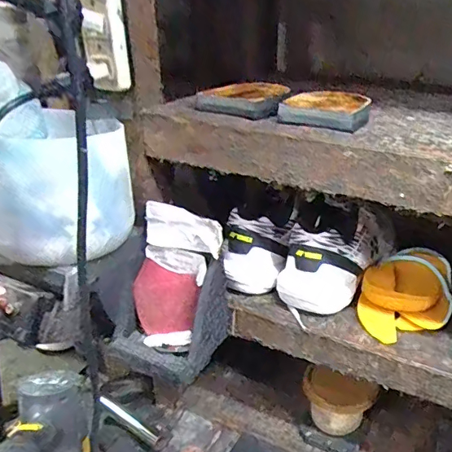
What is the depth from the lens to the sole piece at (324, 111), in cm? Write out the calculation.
Edges: (279, 103), (369, 115)
Physical size across the view ≈ 8.6 cm
Size in the image = √((369 - 279)² + (115 - 103)²) = 91 px
Focal length ≈ 480 px
Depth = focal length · physical size / size in the image = 480 · 8.6 / 91 = 45.4 cm
